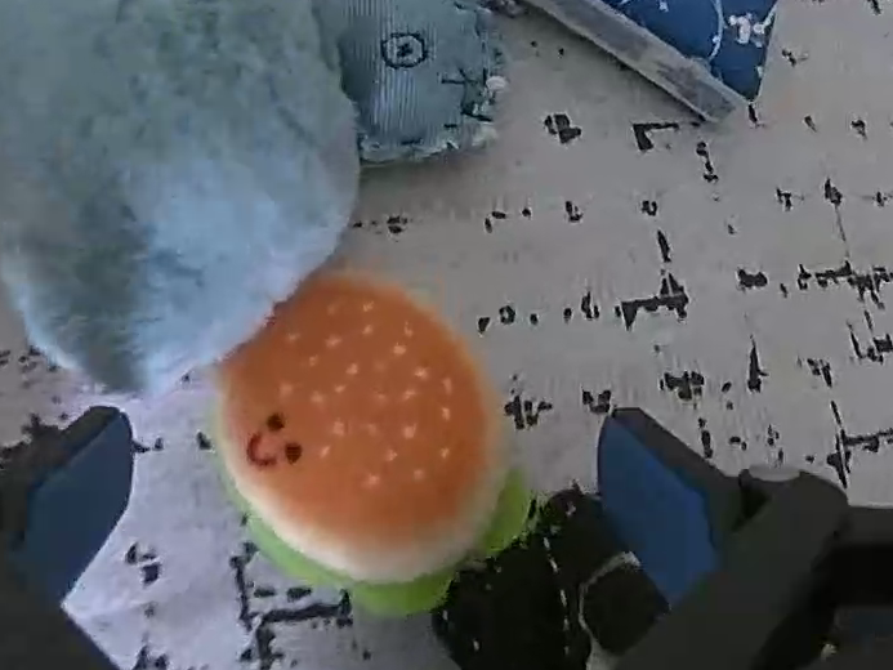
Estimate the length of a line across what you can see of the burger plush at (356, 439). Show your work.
Real size ~ 5.1 cm
Edges: (263, 329), (465, 566)
Size in the image = sqrt((465 - 263)**2 + (566 - 329)**2) = 311 px
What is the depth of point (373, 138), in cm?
19.9
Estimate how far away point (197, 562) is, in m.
0.172
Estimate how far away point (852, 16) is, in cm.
26.1
